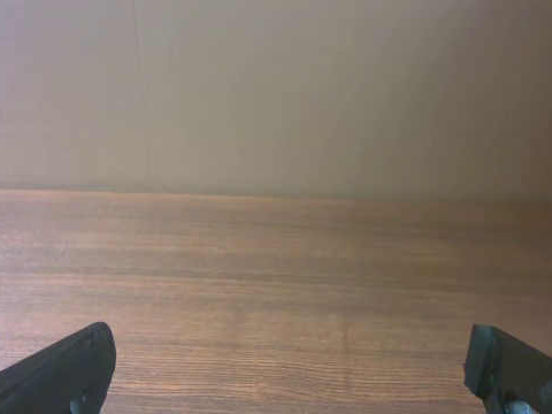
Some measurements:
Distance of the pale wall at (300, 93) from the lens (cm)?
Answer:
58.1
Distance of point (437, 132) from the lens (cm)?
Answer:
59.8
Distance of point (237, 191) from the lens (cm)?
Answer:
65.6
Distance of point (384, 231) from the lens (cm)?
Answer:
53.2
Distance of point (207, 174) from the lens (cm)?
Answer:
64.5
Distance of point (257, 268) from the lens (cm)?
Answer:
44.9
